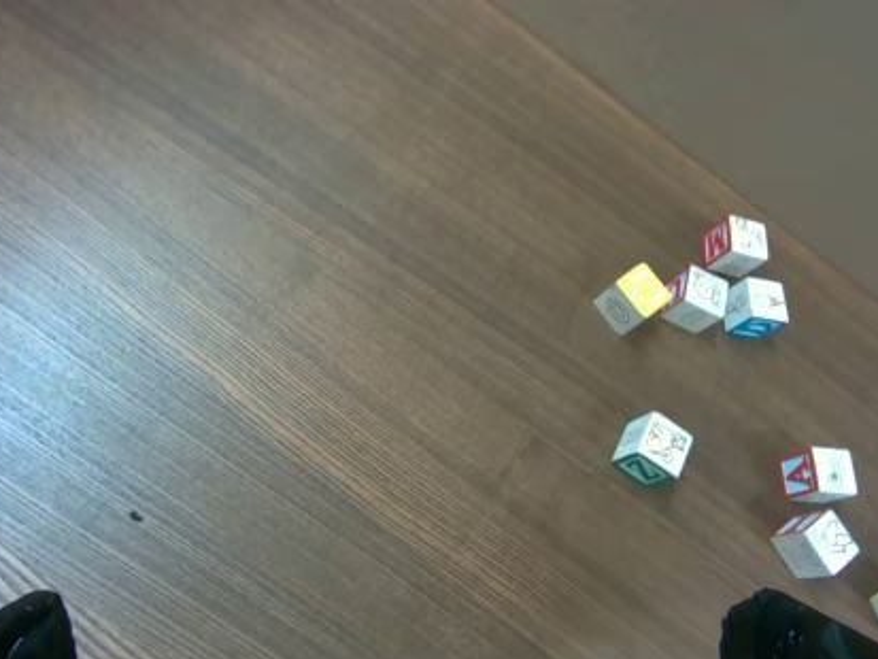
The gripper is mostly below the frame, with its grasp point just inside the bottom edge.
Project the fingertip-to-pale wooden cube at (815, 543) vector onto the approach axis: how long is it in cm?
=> 25.8 centimeters
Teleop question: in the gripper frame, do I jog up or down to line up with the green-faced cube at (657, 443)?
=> down
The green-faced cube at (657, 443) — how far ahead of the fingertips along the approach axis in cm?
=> 27.8 centimeters
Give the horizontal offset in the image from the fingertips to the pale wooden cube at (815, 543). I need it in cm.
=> right: 24.4 centimeters
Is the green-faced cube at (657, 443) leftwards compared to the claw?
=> no
